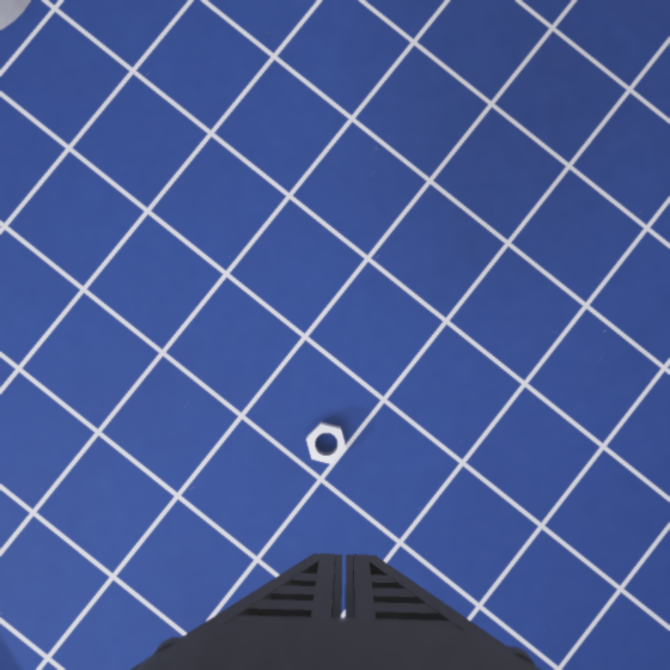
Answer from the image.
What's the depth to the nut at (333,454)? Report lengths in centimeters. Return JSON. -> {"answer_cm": 29.8}
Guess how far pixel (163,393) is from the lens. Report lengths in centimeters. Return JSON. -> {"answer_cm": 30.8}
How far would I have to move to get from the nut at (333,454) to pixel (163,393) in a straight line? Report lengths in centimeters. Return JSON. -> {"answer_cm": 10.0}
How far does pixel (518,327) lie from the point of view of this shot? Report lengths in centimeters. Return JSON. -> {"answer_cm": 31.2}
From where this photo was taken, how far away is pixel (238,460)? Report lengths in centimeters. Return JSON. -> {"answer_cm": 30.8}
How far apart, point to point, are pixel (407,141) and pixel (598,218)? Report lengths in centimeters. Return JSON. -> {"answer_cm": 11.7}
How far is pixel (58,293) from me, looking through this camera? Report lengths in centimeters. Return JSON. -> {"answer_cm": 30.8}
